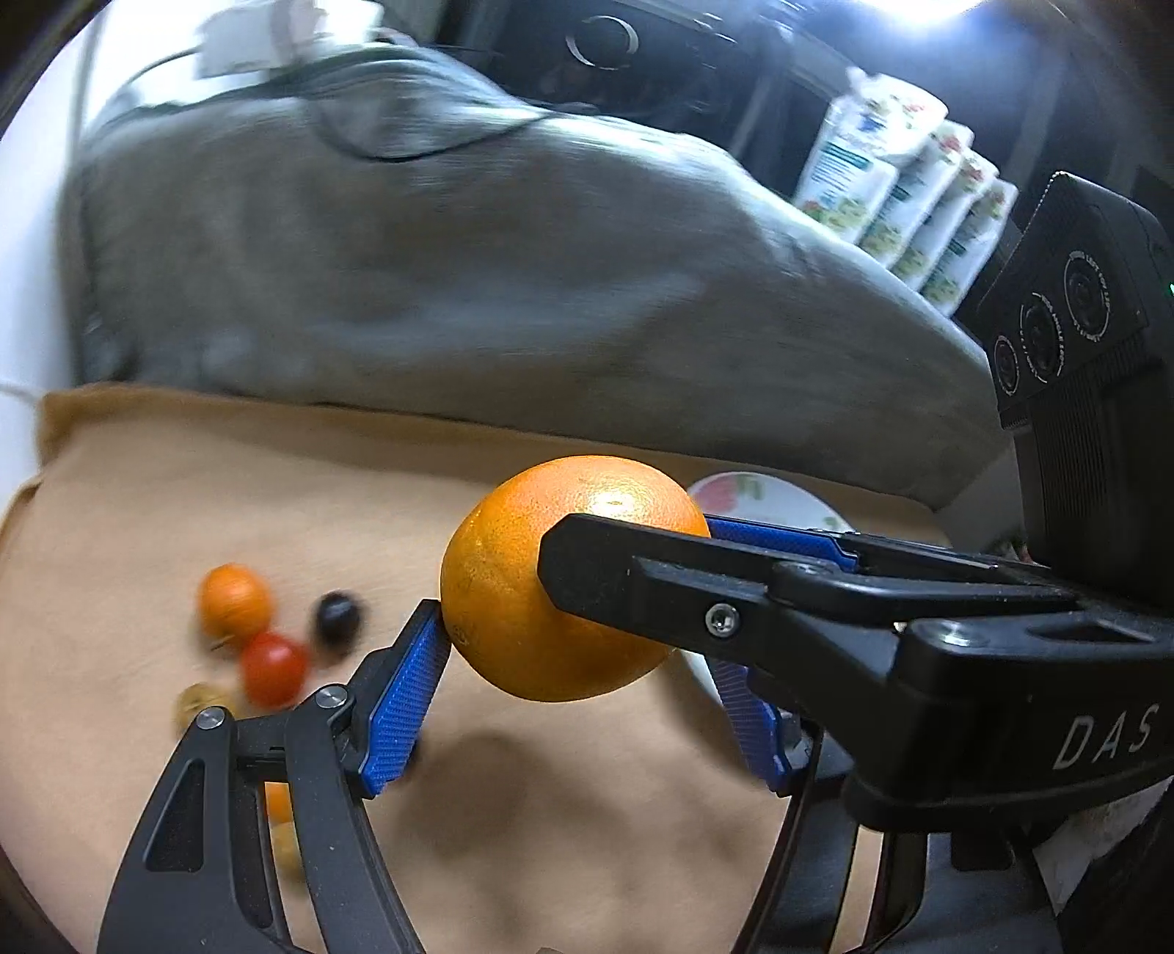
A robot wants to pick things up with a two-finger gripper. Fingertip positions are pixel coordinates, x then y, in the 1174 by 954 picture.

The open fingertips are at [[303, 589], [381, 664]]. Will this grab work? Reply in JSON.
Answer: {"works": true}

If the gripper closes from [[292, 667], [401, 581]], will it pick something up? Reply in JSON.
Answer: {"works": false, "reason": "blocked"}

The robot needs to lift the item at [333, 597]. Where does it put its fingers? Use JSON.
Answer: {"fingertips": [[303, 600], [379, 652]]}

